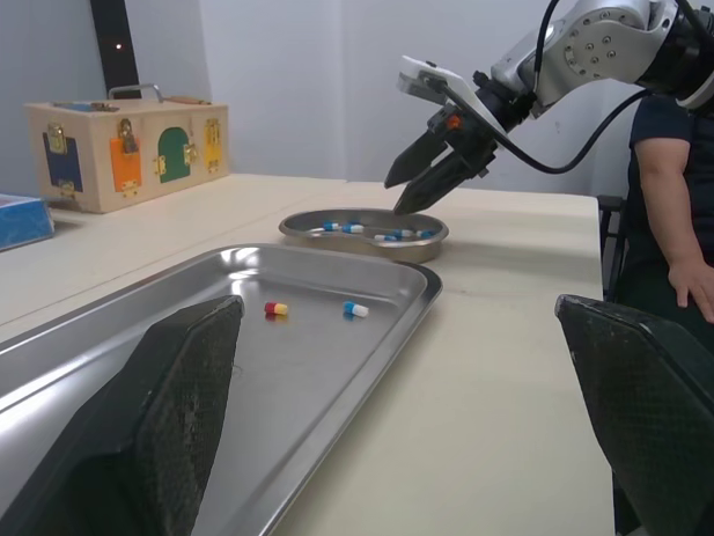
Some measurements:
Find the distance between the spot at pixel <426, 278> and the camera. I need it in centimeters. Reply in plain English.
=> Around 32.8 cm.
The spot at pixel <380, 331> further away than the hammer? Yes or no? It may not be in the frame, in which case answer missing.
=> missing
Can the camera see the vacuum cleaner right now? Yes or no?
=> no
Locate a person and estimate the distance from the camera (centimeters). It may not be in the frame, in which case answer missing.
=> <672, 208>, 86.4 cm
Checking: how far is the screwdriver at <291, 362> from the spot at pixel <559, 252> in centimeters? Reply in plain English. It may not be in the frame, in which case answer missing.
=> missing
